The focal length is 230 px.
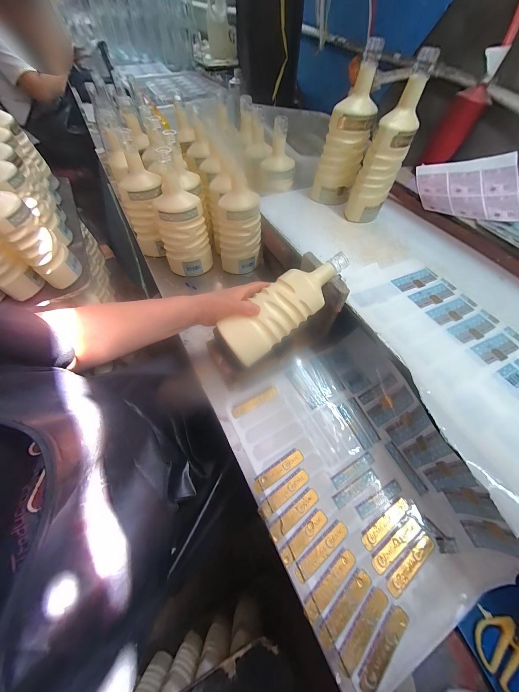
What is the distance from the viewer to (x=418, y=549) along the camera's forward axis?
0.33 m

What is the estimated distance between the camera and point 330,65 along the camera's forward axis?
37.62 inches

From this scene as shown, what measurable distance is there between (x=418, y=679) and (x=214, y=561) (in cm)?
67.5

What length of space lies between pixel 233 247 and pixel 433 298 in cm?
43.0

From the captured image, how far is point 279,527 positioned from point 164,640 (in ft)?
2.23

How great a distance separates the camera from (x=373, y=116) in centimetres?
45.9

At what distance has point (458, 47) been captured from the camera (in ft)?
1.94

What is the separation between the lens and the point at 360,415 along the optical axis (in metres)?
0.42

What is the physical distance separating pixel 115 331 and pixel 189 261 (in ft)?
0.93

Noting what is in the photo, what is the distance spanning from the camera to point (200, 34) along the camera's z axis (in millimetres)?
1143

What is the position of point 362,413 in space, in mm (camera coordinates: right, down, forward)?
(194, 127, 425)

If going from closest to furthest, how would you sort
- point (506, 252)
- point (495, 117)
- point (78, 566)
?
1. point (78, 566)
2. point (506, 252)
3. point (495, 117)

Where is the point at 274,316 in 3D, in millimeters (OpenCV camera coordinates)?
(24, -48, 370)

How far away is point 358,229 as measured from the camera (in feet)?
1.78

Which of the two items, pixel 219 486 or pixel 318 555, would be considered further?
pixel 219 486

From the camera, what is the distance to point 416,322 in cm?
38.2

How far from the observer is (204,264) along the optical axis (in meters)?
0.58

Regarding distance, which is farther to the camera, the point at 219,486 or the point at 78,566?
the point at 219,486

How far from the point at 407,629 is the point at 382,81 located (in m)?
1.08

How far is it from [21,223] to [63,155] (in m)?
1.27

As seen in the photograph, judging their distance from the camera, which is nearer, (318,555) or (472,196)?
(318,555)

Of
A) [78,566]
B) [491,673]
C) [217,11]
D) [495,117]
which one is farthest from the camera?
[217,11]

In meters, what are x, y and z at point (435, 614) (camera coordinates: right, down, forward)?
(0.224, 0.342, 0.288)
